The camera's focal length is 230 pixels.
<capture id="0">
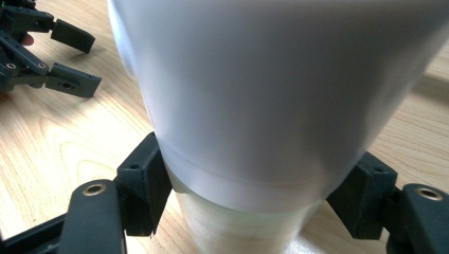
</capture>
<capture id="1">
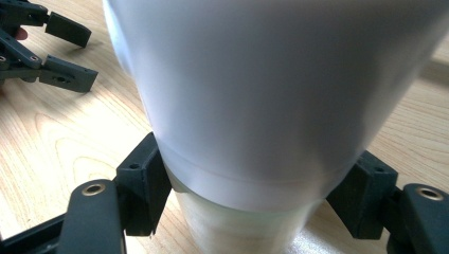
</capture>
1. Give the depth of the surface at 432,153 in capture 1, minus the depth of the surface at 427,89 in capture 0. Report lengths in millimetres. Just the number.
-57
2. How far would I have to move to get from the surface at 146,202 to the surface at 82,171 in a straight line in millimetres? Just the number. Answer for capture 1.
95
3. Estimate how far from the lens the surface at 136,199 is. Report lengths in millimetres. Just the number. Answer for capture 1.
70
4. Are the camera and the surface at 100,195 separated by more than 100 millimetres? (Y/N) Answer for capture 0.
N
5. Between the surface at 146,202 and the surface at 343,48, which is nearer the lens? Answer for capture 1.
surface at 343,48
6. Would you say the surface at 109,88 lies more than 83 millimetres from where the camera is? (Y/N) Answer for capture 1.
Y
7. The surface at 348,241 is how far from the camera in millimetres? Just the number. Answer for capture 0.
116
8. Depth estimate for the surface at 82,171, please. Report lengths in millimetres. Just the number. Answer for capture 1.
140
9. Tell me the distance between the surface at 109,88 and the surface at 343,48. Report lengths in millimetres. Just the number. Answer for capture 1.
197
